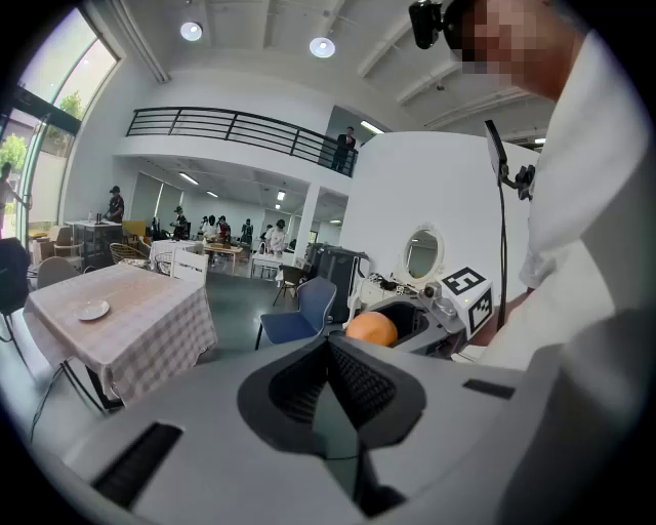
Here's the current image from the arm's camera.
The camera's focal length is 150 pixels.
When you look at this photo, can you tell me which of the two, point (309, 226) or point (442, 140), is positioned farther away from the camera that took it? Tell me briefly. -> Point (309, 226).
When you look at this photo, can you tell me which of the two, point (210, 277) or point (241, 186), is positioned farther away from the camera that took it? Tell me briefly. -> Point (241, 186).
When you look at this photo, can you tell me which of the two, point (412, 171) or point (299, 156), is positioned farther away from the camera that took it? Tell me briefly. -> Point (299, 156).
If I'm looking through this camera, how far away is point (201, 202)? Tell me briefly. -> Roughly 16.7 feet.
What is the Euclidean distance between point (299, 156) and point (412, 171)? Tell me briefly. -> About 8.1 feet, straight-line.
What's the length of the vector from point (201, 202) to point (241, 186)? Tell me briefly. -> Estimated: 8.6 feet.
